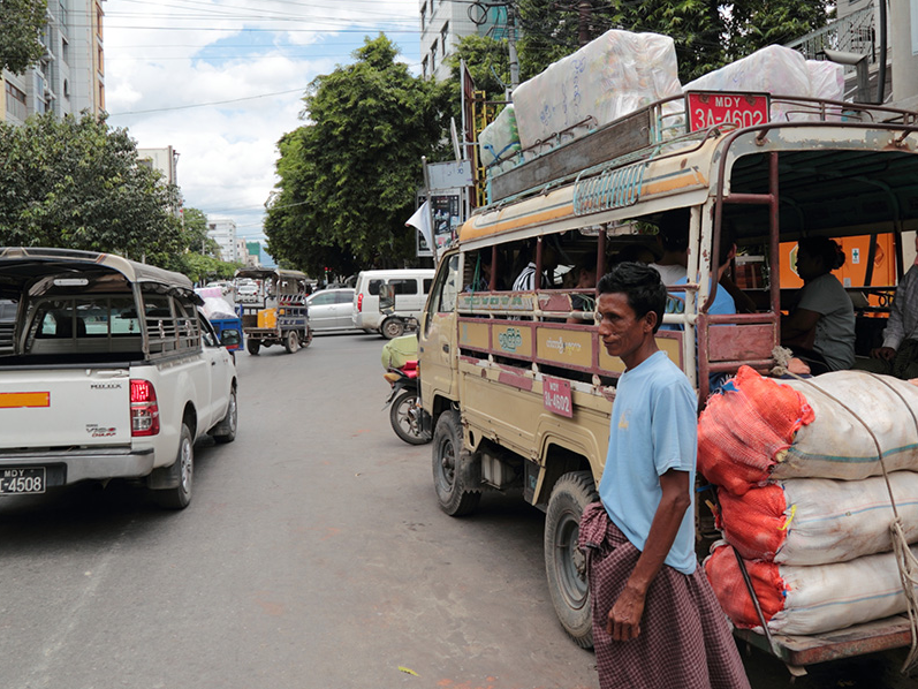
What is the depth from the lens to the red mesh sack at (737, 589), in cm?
282.0
